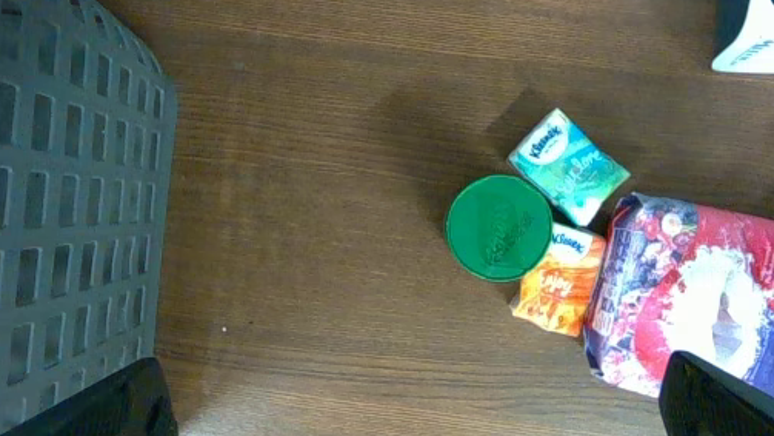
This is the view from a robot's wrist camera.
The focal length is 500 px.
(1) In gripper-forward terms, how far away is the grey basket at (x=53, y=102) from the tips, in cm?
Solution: ~17.7 cm
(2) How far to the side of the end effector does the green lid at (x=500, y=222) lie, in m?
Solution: Right by 0.050 m
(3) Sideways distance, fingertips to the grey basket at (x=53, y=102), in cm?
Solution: Left by 18.5 cm
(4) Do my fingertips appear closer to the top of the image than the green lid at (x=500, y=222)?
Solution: No
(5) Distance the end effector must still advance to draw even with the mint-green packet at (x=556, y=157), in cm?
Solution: ~26.9 cm
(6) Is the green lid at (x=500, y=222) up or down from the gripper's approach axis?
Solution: Down
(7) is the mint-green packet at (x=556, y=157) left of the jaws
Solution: No
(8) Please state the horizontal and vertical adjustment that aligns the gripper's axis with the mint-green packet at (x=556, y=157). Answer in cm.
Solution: Right by 9.8 cm / down by 5.5 cm
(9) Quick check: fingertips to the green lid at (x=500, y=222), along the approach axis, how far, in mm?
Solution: ~203 mm
